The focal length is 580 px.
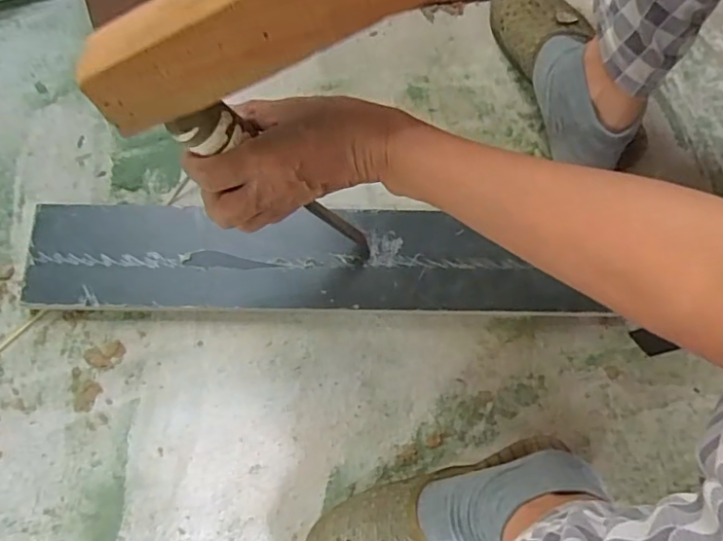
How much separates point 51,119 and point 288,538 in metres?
0.46

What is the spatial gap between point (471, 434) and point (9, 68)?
0.58 meters

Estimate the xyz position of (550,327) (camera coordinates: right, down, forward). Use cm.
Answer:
(16.9, 5.1, 52.0)

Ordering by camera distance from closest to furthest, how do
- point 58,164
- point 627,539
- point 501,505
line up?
point 627,539 < point 501,505 < point 58,164

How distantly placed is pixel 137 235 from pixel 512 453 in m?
0.37

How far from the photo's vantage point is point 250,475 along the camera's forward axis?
0.49 metres

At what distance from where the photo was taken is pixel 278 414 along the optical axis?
0.50 m

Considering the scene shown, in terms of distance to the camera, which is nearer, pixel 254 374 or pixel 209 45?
pixel 209 45

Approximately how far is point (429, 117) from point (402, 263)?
0.17m

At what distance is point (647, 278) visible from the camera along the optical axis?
249 mm

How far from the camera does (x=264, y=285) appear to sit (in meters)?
0.51

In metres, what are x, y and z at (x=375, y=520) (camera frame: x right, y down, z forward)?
(0.011, 0.187, 0.434)

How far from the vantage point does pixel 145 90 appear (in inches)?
11.37

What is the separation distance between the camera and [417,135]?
334 mm

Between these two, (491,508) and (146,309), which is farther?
(146,309)

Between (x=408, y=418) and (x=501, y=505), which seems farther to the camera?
(x=408, y=418)

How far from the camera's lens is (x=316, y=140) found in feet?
1.10

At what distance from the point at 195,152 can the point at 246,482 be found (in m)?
0.29

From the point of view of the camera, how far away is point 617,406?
50.5 cm

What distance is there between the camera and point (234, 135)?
0.34 metres

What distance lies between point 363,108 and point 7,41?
18.71 inches

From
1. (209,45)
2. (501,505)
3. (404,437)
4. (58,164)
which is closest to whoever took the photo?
(209,45)

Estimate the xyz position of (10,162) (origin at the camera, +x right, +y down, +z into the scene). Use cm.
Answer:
(-34.3, -10.6, 56.6)
